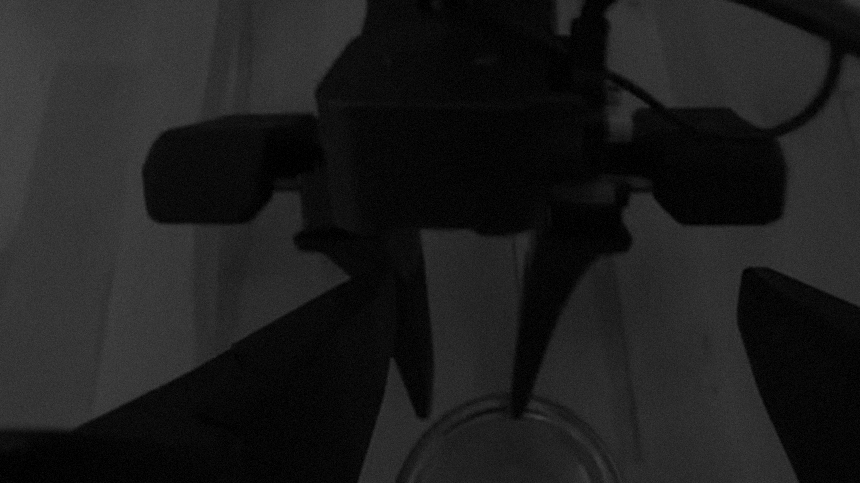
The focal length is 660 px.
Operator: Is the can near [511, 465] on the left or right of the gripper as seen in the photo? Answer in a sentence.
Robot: With the gripper as reference, the can near [511, 465] sits to the left.
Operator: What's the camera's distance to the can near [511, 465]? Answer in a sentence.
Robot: The camera sees the can near [511, 465] at a depth of 0.228 m.
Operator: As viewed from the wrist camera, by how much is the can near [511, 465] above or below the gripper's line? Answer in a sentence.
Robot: For the arm to point straight at the can near [511, 465], its up/down shift in the gripper's own frame is 0.117 m down.
